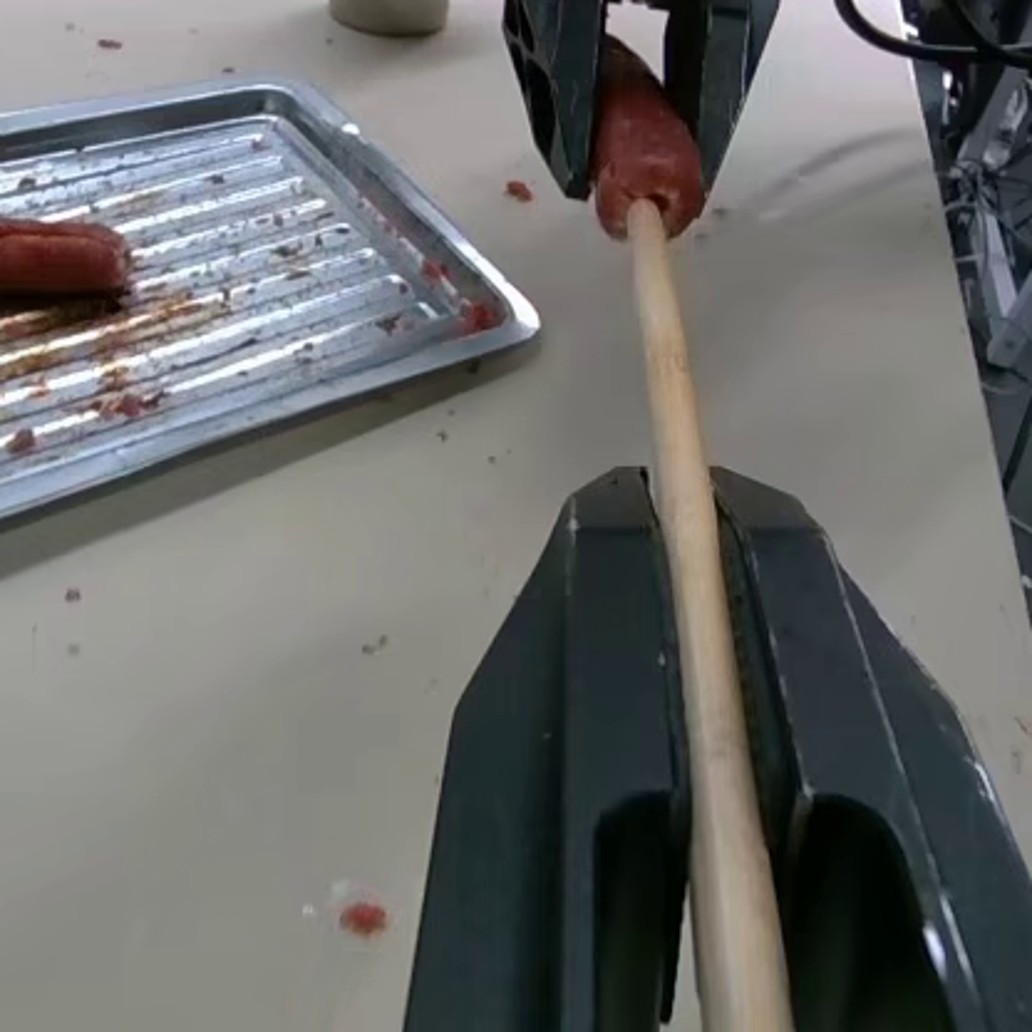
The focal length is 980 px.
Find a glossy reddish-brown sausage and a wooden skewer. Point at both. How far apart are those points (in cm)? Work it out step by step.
Glossy reddish-brown sausage: pixel (646, 157), depth ~ 13.4 cm
Wooden skewer: pixel (740, 963), depth ~ 5.8 cm
Difference across the image ~ 7.1 cm
Depth difference = 13.4 - 5.8 = 7.6 cm
Total distance = sqrt(difference across the image**2 + depth difference**2) = sqrt(7.1**2 + 7.6**2) = 10.4 cm
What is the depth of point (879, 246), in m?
0.32
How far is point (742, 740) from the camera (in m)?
0.07
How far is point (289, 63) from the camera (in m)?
0.35
